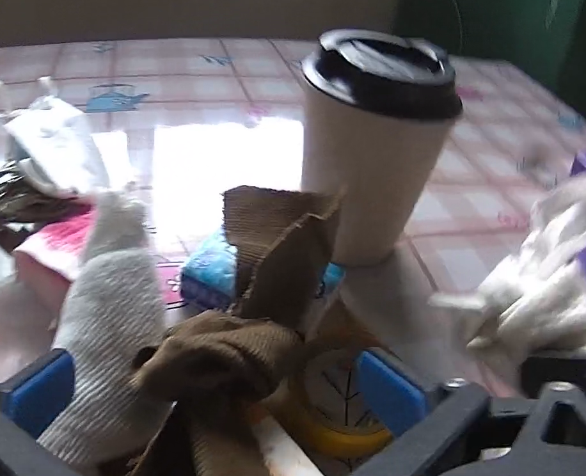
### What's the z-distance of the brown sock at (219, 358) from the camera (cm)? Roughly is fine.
13 cm

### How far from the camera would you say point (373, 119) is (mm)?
215 mm

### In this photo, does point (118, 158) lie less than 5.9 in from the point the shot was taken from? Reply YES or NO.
NO

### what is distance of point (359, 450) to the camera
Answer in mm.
187 mm

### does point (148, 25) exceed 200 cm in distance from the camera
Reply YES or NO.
NO

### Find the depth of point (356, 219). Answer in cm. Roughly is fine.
26 cm

